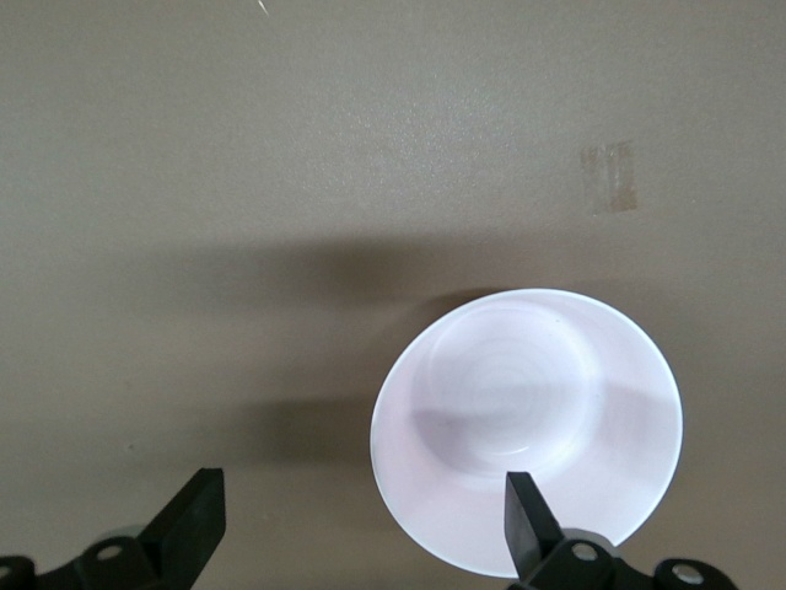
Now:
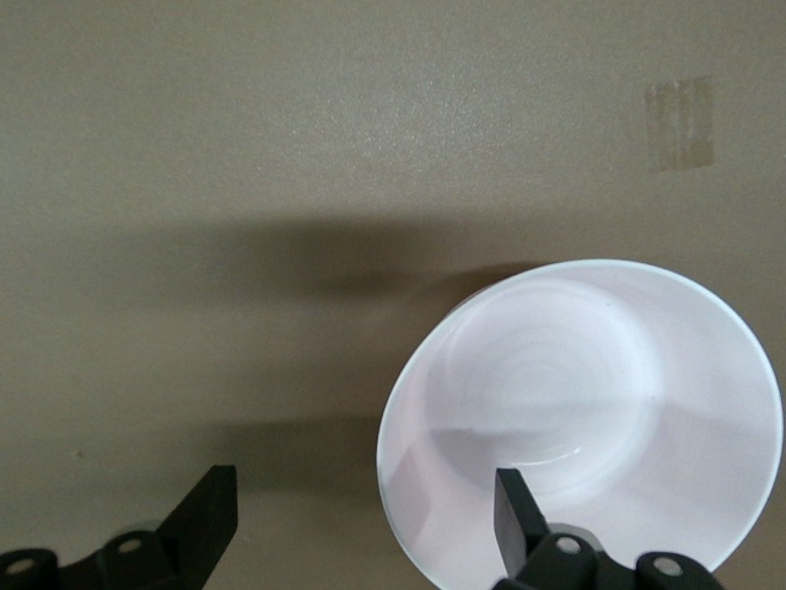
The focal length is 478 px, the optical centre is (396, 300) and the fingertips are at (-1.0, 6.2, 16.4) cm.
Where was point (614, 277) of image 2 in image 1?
[561, 302]
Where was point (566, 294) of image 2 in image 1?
[523, 312]
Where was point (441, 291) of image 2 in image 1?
[423, 310]
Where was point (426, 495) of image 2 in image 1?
[412, 475]
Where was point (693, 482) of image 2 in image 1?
[626, 463]
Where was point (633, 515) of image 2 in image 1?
[581, 491]
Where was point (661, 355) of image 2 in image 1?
[601, 362]
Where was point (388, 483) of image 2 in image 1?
[379, 461]
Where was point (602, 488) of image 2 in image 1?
[558, 471]
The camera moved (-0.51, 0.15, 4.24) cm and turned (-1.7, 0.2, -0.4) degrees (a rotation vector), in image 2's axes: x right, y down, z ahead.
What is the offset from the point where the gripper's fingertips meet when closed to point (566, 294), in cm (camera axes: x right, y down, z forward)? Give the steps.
Match in image 1: (523, 312)
Lens distortion: small
With the camera's turn undone = (523, 312) rotated by (1.7, -0.2, 0.4) degrees = (521, 299)
Shift in x = 521 - 566 = -45 px
Pixels from centre = 521 - 396 = 125 px
Depth = (focal length * move right - pixels from centre * move ahead) / shift = (478 * (-0.51) - 125 * 4.24) / (-45) = (-243.78 - 530) / (-45) = -773.78 / (-45) = 17.2 cm
Right of the camera = (x - centre x) * depth / focal length = (566 - 396) * 17.2 / 478 = 6.1 cm
Down from the camera = (y - centre y) * depth / focal length = (294 - 300) * 17.2 / 478 = -0.2 cm
From the fingertips = (right, down, depth) - fingertips = (6.1, -0.2, 17.2) - (-1.0, 6.2, 16.4) = (7.1, -6.4, 0.8) cm
Between the fingers? no
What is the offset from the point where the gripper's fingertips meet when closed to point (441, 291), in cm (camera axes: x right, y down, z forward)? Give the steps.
Match in image 1: (423, 310)
Lens distortion: small
With the camera's turn undone = (423, 310) rotated by (1.7, -0.2, 0.4) degrees = (421, 296)
Shift in x = 421 - 441 = -20 px
Pixels from centre = 421 - 396 = 25 px
Depth = (focal length * move right - pixels from centre * move ahead) / shift = (478 * (-0.51) - 25 * 4.24) / (-20) = (-243.78 - 106) / (-20) = -349.78 / (-20) = 17.5 cm
Right of the camera = (x - centre x) * depth / focal length = (441 - 396) * 17.5 / 478 = 1.6 cm
Down from the camera = (y - centre y) * depth / focal length = (291 - 300) * 17.5 / 478 = -0.3 cm
From the fingertips = (right, down, depth) - fingertips = (1.6, -0.3, 17.5) - (-1.0, 6.2, 16.4) = (2.6, -6.5, 1.1) cm
Between the fingers? no
